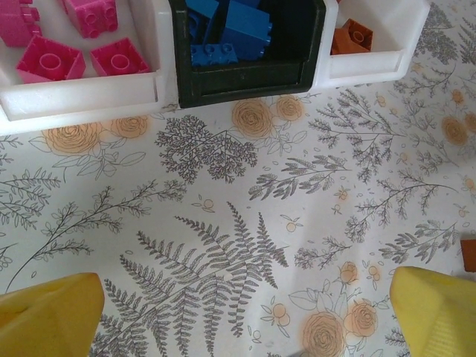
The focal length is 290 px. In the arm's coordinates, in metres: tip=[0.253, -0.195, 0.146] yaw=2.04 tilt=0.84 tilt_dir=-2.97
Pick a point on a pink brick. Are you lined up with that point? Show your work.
Pink brick: at (48, 61)
Going straight down, the gripper lands at: (189, 283)
Error right in the image ≈ -0.111 m
Error up in the image ≈ 0.148 m
Image right, in the arm's axes = (cos(yaw), sin(yaw)) = (cos(2.04), sin(2.04)) = (-0.452, 0.892)
Image up, in the arm's axes = (-sin(yaw), cos(yaw)) = (-0.892, -0.452)
Move = error right × image right + error up × image up = -0.111 × (-0.452, 0.892) + 0.148 × (-0.892, -0.452) = (-0.082, -0.166) m
New position = tip + move = (0.253, -0.195) + (-0.082, -0.166) = (0.171, -0.361) m
Distance to move = √((-0.082)² + (-0.166)²) = 0.185 m
Lined up (within 0.02 m)? 0.185 ≥ 0.02, so no
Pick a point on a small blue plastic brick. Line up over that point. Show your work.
Small blue plastic brick: at (209, 55)
Going straight down, the gripper lands at: (189, 283)
Error right in the image ≈ 0.003 m
Error up in the image ≈ 0.180 m
Image right, in the arm's axes = (cos(yaw), sin(yaw)) = (cos(2.04), sin(2.04)) = (-0.452, 0.892)
Image up, in the arm's axes = (-sin(yaw), cos(yaw)) = (-0.892, -0.452)
Move = error right × image right + error up × image up = 0.003 × (-0.452, 0.892) + 0.180 × (-0.892, -0.452) = (-0.162, -0.079) m
New position = tip + move = (0.253, -0.195) + (-0.162, -0.079) = (0.091, -0.274) m
Distance to move = √((-0.162)² + (-0.079)²) = 0.180 m
Lined up to begin with (within 0.02 m)? 0.180 ≥ 0.02, so no
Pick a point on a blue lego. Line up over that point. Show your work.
Blue lego: at (248, 26)
Going straight down, the gripper lands at: (189, 283)
Error right in the image ≈ 0.034 m
Error up in the image ≈ 0.210 m
Image right, in the arm's axes = (cos(yaw), sin(yaw)) = (cos(2.04), sin(2.04)) = (-0.452, 0.892)
Image up, in the arm's axes = (-sin(yaw), cos(yaw)) = (-0.892, -0.452)
Move = error right × image right + error up × image up = 0.034 × (-0.452, 0.892) + 0.210 × (-0.892, -0.452) = (-0.203, -0.065) m
New position = tip + move = (0.253, -0.195) + (-0.203, -0.065) = (0.050, -0.260) m
Distance to move = √((-0.203)² + (-0.065)²) = 0.213 m
Lined up to begin with (within 0.02 m)? 0.213 ≥ 0.02, so no
